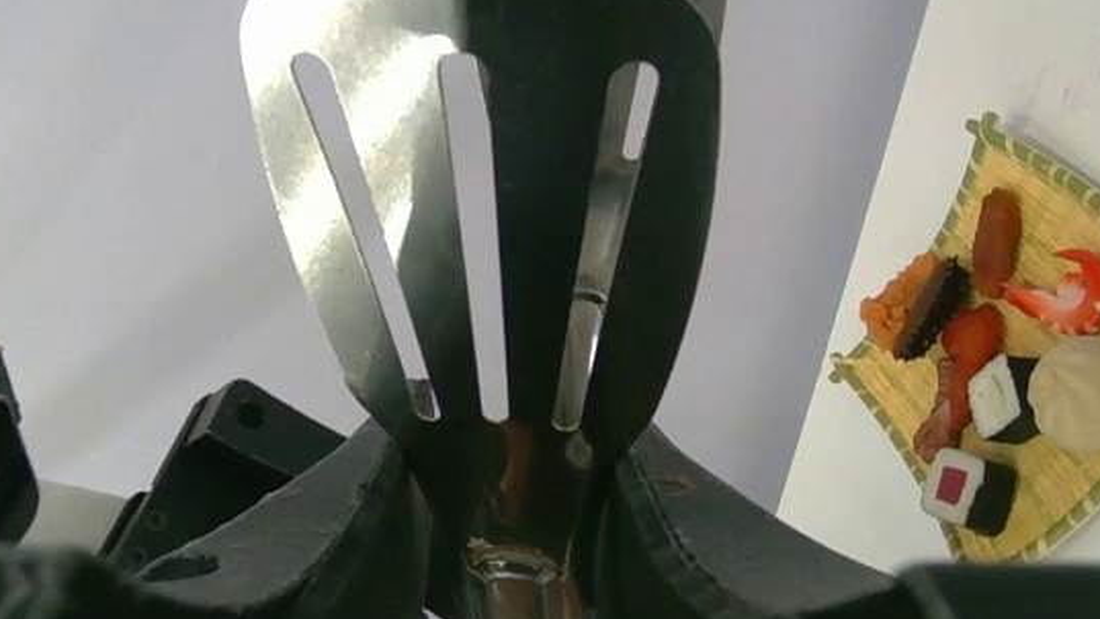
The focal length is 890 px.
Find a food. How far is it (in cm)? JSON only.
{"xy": [1092, 378], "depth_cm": 42.8}
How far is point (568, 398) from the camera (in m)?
0.104
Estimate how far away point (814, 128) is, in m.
0.718
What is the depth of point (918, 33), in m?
0.710
